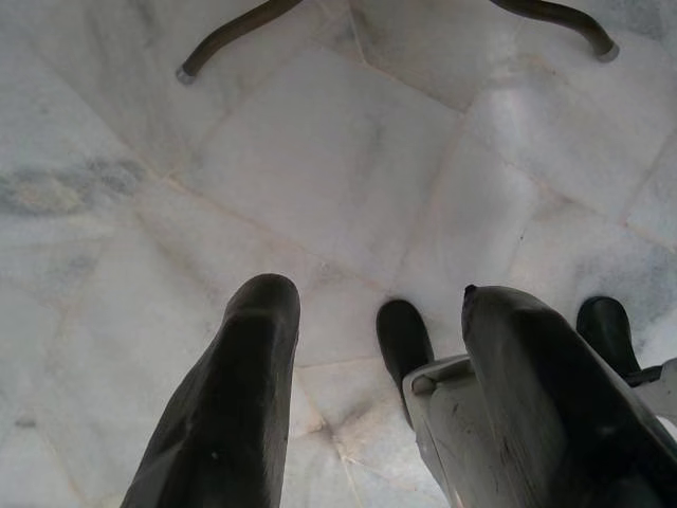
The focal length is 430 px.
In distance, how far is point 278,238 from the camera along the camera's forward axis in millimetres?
658

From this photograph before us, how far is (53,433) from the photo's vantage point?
66.5 cm

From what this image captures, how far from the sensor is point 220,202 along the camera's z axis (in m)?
0.664

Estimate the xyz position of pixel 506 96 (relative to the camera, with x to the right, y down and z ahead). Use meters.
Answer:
(0.255, -0.243, 0.652)

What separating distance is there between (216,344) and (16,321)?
0.779 m

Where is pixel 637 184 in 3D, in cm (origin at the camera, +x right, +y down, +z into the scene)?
(45.0, -10.5, 64.0)

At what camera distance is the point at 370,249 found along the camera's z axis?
2.135 feet

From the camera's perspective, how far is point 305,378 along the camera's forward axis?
647 mm

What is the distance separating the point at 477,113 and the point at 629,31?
0.876 feet

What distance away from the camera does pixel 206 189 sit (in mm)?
665

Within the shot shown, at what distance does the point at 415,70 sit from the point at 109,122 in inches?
19.40

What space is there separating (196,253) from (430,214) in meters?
0.367

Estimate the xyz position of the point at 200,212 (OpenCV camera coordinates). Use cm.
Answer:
(-22.0, -6.5, 66.5)

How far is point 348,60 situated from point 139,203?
1.311ft

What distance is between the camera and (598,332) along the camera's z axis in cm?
61.5

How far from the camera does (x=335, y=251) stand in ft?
2.142

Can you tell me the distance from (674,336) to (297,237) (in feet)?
1.919

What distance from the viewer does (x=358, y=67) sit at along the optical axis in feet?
2.176
